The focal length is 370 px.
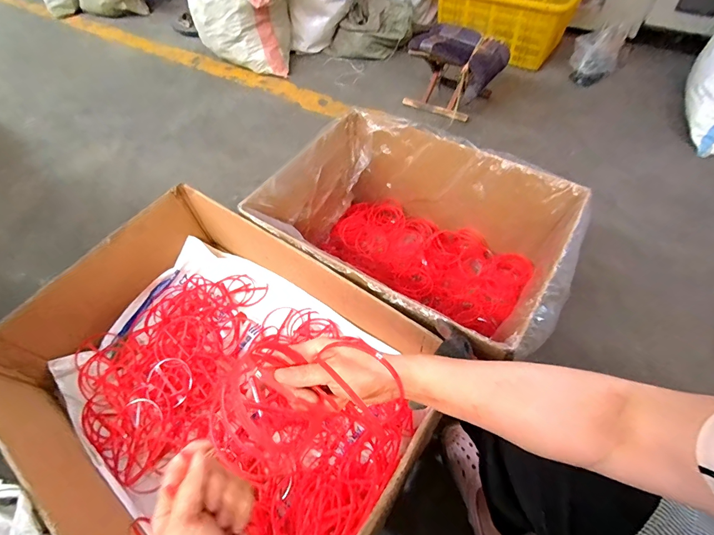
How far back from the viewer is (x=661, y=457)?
0.948ft

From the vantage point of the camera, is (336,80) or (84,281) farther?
(336,80)

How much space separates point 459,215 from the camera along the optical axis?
96.0cm

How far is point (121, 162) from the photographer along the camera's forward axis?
1.336 meters

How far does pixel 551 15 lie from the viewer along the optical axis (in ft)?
5.013

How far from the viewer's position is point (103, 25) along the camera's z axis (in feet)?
6.858

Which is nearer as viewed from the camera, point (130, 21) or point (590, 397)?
point (590, 397)

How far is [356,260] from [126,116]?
120.2 centimetres

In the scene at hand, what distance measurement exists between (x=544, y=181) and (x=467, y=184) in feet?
0.556

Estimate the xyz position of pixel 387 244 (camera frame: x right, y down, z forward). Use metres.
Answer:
(0.085, -0.063, 1.028)

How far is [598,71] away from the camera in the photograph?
165.5 centimetres

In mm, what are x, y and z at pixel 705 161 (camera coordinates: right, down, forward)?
(1168, -356, 1245)

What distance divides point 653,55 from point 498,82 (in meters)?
0.803

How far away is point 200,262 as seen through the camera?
33.25 inches

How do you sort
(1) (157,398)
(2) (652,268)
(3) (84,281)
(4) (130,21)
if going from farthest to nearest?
1. (4) (130,21)
2. (2) (652,268)
3. (3) (84,281)
4. (1) (157,398)

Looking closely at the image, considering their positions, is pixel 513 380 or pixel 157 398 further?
pixel 157 398

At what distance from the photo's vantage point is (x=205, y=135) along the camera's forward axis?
1.406 m

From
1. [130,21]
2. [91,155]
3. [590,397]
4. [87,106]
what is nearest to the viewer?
[590,397]

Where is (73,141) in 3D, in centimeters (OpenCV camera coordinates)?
(-107.3, -47.5, 140.5)

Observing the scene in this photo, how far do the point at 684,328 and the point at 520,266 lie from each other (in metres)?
0.440

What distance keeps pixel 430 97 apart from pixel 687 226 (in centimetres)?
98.2

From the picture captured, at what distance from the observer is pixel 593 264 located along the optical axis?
3.377 feet

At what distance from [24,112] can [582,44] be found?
2303 millimetres
